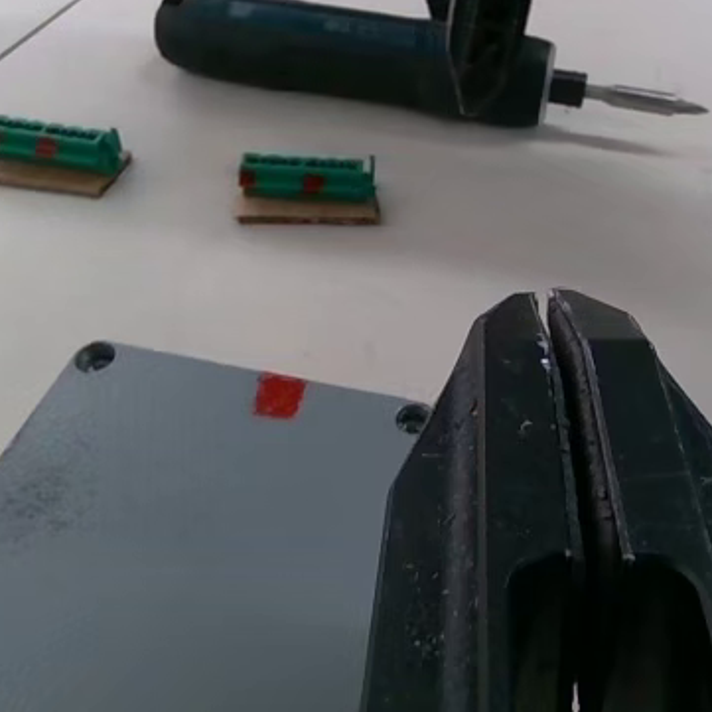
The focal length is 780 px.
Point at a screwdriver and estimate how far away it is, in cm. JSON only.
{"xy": [283, 44], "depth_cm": 31.8}
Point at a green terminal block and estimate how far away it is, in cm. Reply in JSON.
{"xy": [269, 176], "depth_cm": 26.8}
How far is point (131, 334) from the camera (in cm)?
22.9
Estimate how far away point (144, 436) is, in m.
0.140
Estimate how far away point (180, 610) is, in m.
0.118
